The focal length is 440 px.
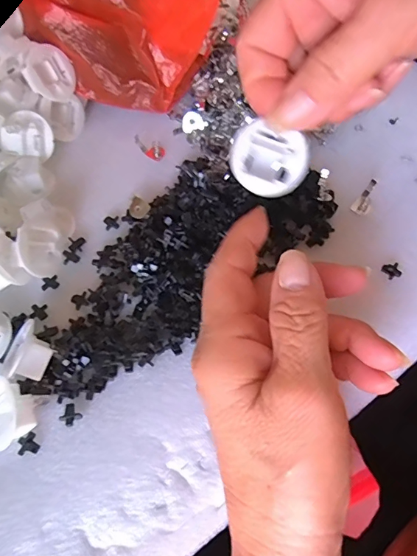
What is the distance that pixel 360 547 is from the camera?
1.272 feet

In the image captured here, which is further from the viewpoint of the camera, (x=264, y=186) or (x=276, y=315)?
(x=264, y=186)

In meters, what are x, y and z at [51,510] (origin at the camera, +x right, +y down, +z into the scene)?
(-0.072, 0.107, 0.200)

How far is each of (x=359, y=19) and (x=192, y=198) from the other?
13.0 centimetres

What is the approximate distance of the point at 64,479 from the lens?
20.4cm

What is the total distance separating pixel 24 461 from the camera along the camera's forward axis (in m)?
0.208

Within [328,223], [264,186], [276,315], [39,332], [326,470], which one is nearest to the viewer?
[326,470]

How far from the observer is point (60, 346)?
0.751ft

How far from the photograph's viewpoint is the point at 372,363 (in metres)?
0.191

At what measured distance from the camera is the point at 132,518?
19.9cm

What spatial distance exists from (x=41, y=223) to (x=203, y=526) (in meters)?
0.179

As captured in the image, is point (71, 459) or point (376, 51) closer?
point (376, 51)

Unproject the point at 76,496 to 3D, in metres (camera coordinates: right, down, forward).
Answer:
(-0.061, 0.101, 0.201)

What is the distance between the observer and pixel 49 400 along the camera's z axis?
21.8 cm

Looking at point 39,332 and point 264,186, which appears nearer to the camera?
point 264,186

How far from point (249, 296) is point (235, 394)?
0.150 ft

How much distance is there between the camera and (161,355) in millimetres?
230

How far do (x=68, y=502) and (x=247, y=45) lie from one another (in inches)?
8.61

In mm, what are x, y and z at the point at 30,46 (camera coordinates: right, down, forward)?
(-110, -143, 269)

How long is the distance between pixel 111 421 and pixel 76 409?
0.061ft

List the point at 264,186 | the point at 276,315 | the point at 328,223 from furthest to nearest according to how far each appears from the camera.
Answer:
1. the point at 328,223
2. the point at 264,186
3. the point at 276,315

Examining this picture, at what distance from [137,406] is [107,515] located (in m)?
0.049

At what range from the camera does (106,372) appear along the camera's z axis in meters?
0.222
